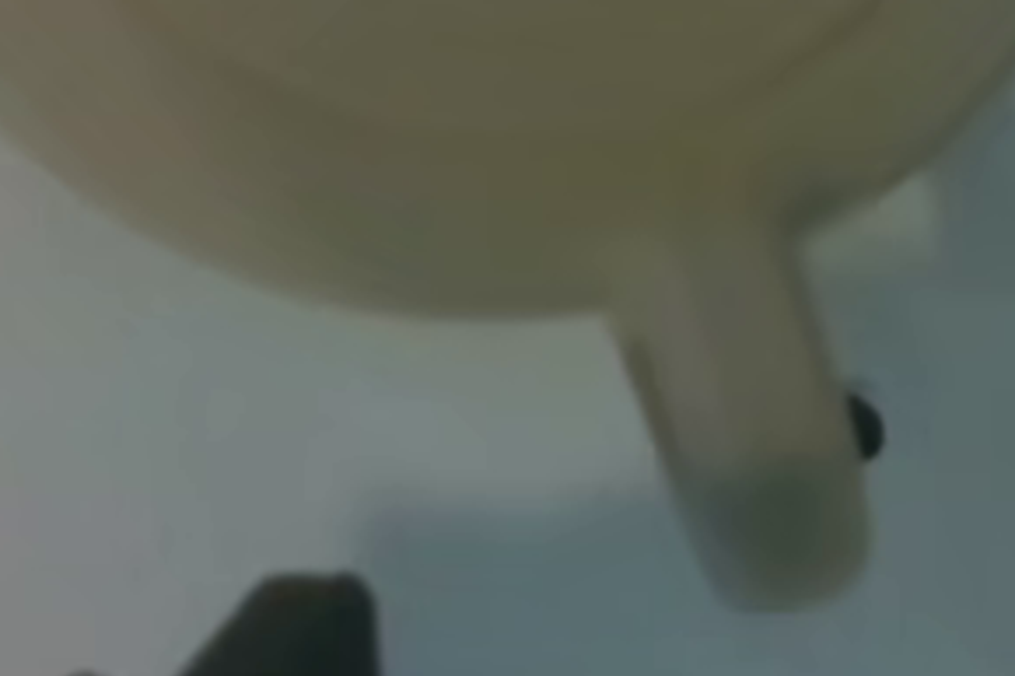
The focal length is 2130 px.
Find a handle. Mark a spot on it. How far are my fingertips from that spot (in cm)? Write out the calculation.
Where the fingertips would meet: pixel (707, 645), depth ≈ 12.0 cm
Handle: pixel (743, 443), depth ≈ 13.1 cm
Forward = object depth - fingertip depth = 13.1 - 12.0 = 1.1 cm
Right of the fingertips ≈ 0.2 cm
Down from the fingertips ≈ -1.0 cm
Total distance = √(forward² + right² + down²) = √(1.1² + 0.2² + (-1.0)²) = 1.5 cm
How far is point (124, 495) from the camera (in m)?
0.18
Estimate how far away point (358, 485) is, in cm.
18.7
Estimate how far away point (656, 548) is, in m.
0.19
